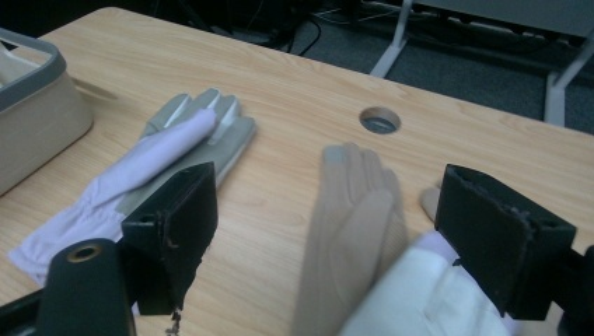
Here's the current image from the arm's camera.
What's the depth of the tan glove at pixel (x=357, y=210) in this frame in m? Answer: 0.262 m
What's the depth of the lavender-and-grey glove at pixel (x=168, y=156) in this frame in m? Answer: 0.273 m
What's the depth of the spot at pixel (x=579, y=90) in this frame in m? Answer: 1.378 m
